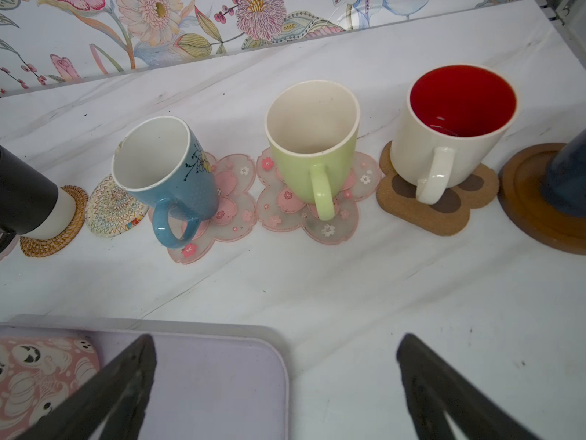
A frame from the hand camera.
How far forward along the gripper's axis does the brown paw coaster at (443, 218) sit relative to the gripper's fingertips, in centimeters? Estimated 15.6 cm.
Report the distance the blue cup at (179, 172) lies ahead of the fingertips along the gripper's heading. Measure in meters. I'd say 0.154 m.
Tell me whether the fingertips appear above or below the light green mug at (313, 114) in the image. In the image, the fingertips are below the light green mug at (313, 114).
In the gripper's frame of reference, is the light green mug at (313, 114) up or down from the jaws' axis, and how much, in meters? The up/down offset of the light green mug at (313, 114) from the tool axis, in the end effector's frame, is 0.053 m up.
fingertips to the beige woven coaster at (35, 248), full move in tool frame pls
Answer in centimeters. Move the gripper 33.5 cm to the left, 11.8 cm down and 22.9 cm forward.
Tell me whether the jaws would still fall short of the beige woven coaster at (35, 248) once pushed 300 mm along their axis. no
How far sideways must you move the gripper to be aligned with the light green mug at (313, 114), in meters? It's 0.045 m to the right.
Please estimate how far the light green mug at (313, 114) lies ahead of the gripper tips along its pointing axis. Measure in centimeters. I'd say 20.7 cm.
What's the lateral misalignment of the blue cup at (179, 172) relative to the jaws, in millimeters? Just about 84 mm to the left.
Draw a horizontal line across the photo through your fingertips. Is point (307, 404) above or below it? In the photo, point (307, 404) is below the fingertips.
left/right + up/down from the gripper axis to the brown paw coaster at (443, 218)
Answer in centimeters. To center the brown paw coaster at (443, 218) on the tool axis, the gripper moves 17.6 cm to the right and 3.5 cm down.
